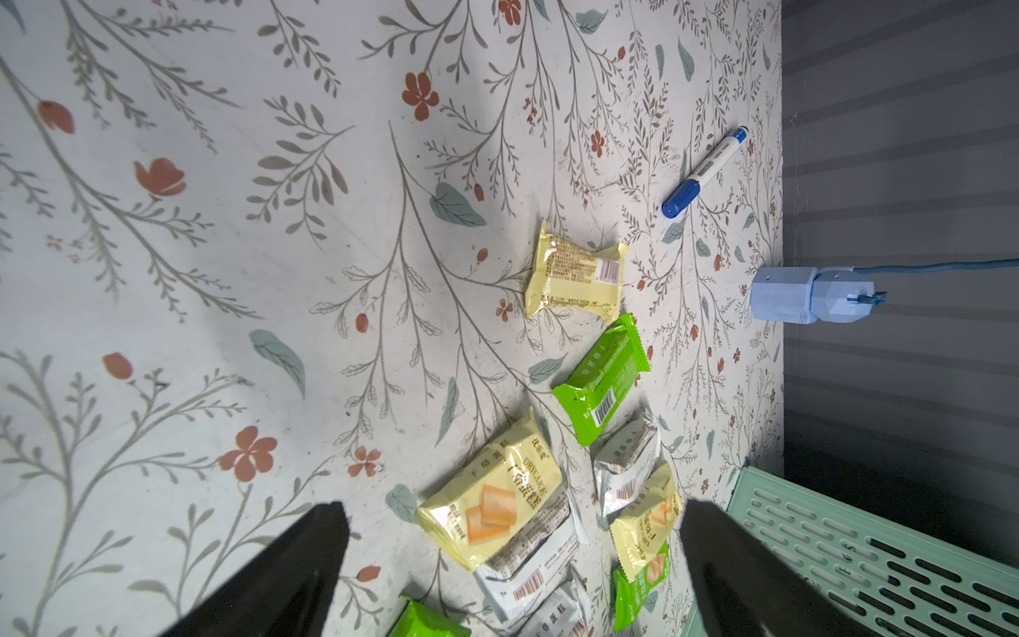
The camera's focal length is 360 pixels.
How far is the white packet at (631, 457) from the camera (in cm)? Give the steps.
True span: about 7.1 cm
Opposite edges: (598, 497), (657, 427)
Apparent span = sqrt((657 - 598)^2 + (497 - 427)^2) = 92 px
Distance from the camera = focal length * true span / apparent span = 360 * 7.1 / 92 = 27.8 cm
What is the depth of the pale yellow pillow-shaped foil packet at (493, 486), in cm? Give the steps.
True span: about 4.8 cm
Opposite edges: (470, 461), (526, 522)
Apparent span = sqrt((526 - 470)^2 + (522 - 461)^2) = 83 px
Distance from the camera = focal length * true span / apparent span = 360 * 4.8 / 83 = 20.8 cm
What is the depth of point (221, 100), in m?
0.128
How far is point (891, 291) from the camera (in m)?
0.433
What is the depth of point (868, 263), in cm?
44.1
